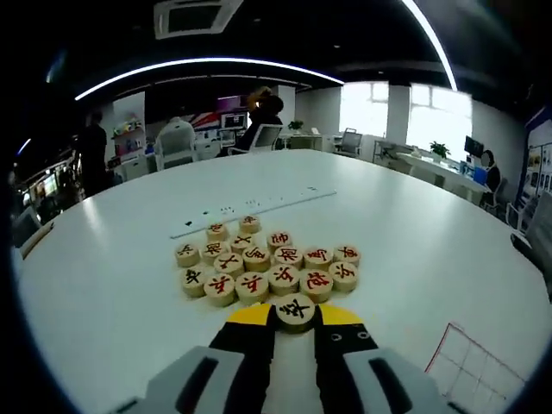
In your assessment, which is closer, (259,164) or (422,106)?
(259,164)

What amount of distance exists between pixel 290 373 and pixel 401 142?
490.5 cm

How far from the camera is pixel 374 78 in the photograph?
11.010 ft

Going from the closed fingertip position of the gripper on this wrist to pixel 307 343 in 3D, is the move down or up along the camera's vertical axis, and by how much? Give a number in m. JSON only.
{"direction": "down", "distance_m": 0.028}

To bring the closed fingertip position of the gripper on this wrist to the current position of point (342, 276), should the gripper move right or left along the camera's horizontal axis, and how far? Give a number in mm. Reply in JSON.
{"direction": "right", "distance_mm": 46}

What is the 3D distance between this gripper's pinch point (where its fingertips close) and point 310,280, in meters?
0.024

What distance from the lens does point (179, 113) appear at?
161.30 inches

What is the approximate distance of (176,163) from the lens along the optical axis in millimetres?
1883

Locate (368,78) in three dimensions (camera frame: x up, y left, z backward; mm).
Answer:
(3985, -2204, -3496)

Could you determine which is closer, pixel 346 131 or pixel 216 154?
pixel 216 154

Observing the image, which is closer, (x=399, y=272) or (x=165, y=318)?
(x=165, y=318)

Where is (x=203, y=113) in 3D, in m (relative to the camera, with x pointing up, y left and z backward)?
(3.487, 2.685, -4.573)

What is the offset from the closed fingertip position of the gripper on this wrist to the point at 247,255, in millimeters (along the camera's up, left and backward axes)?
(21, 35, -37)

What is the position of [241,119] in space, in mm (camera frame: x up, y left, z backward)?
(1727, 777, -2617)

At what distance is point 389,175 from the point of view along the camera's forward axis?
523mm

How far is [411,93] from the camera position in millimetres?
2813

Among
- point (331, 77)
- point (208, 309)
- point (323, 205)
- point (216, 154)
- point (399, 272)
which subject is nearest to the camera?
point (208, 309)

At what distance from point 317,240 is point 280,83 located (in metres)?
6.531

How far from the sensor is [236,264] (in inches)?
5.97

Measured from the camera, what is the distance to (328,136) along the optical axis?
366.7 cm

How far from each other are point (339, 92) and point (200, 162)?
5712 millimetres

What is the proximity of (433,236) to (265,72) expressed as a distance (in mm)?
5697

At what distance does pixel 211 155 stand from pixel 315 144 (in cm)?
224.6

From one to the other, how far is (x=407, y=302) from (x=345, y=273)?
6.4cm

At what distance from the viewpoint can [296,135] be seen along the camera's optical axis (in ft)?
11.639

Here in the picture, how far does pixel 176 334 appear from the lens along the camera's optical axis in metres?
0.095

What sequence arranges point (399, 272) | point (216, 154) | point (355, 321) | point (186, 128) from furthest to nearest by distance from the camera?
1. point (216, 154)
2. point (186, 128)
3. point (399, 272)
4. point (355, 321)
